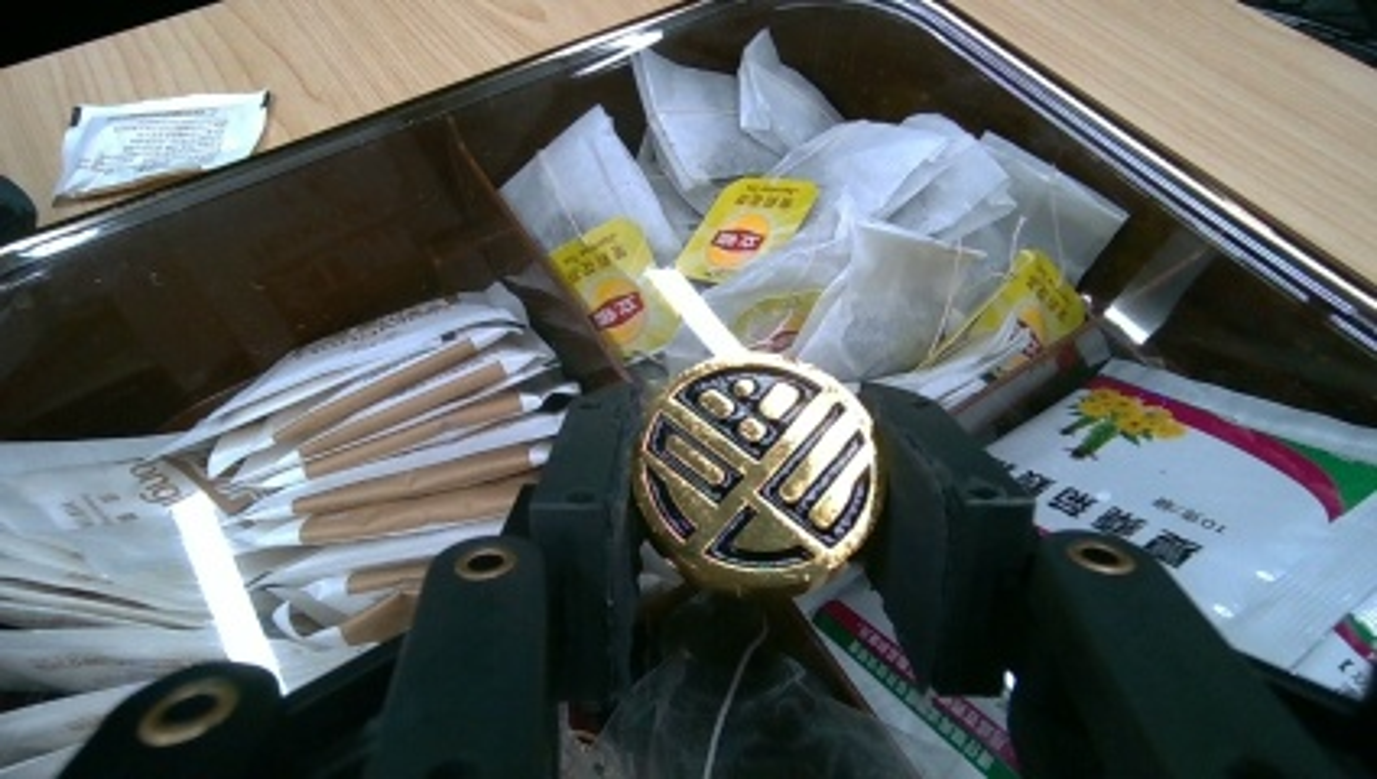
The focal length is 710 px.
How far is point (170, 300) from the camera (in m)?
0.16
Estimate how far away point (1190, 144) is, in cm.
25.1
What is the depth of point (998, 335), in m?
0.14
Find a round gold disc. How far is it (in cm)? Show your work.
Position in the image: (758, 469)
Edges: (756, 355), (756, 589)
Size in pixels = 589 - 355 = 234 px
Real size ≈ 2.8 cm
Distance = focal length · real size / size in pixels = 710 · 2.8 / 234 = 8.5 cm
